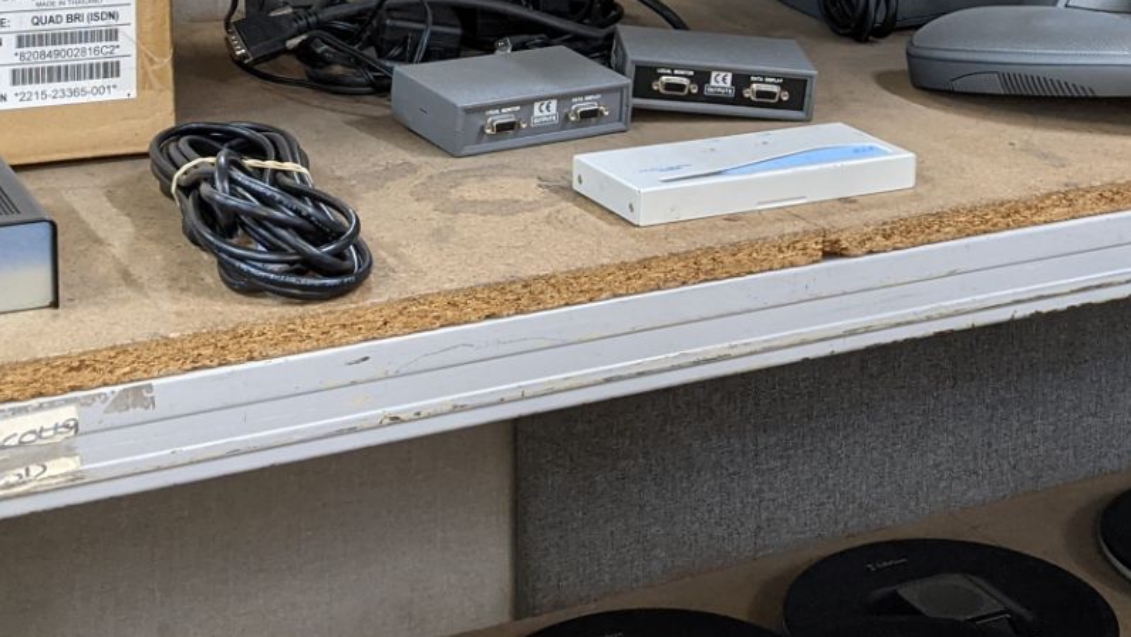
### Before I go further, how long is the white flat box at 740,172?
a: 0.1 m
b: 0.2 m
b

### How far away does the white flat box at 740,172 sit from the point where this was shot?
a: 1.6 m
b: 3.2 m
a

